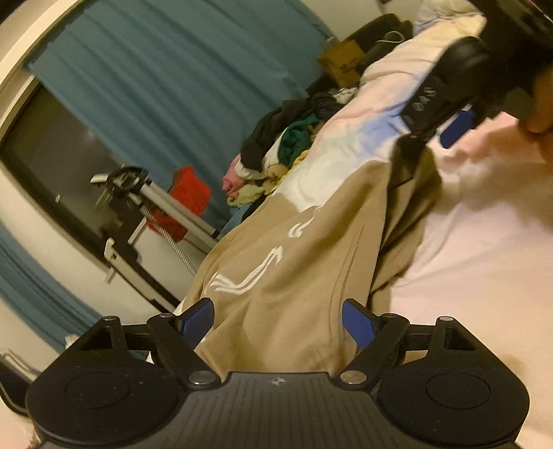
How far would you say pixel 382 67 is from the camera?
1.768 ft

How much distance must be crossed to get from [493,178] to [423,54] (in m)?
0.501

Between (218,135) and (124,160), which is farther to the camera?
(218,135)

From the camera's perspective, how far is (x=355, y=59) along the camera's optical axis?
1.261 meters

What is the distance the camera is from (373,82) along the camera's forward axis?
564 millimetres

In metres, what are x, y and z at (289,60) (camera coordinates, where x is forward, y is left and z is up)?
(1.425, -0.069, 1.231)

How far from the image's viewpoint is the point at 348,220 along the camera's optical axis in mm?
221

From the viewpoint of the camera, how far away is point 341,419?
4.5 cm

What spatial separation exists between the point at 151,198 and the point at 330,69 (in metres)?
1.349

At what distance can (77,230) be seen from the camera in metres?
1.367

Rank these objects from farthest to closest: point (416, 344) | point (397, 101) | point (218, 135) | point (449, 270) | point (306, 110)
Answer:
point (218, 135) → point (306, 110) → point (397, 101) → point (449, 270) → point (416, 344)

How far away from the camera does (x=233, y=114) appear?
4.613 ft

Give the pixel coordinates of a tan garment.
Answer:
(294,276)

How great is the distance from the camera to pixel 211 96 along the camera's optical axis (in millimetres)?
1332

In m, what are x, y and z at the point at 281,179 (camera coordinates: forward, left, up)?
(1.114, -0.011, 0.272)

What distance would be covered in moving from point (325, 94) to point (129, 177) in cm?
104.0

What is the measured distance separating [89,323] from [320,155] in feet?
5.680

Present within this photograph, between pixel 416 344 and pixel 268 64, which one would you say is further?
pixel 268 64
